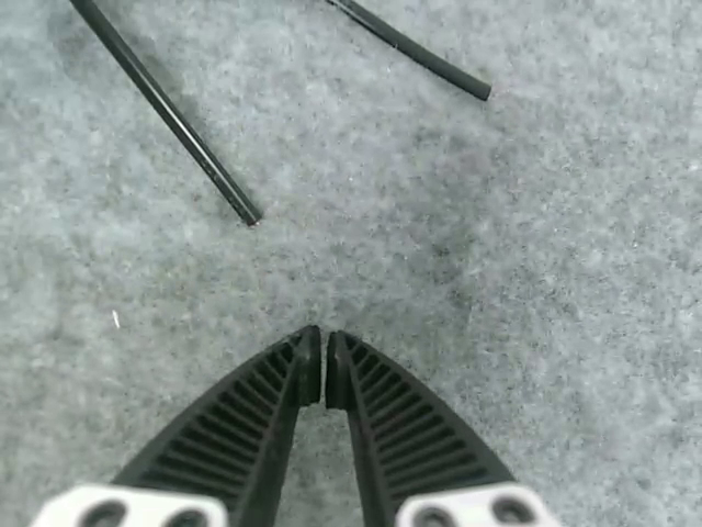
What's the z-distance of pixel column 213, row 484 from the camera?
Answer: 0.080 metres
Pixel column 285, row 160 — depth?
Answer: 0.150 metres
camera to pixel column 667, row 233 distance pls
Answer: 0.188 metres
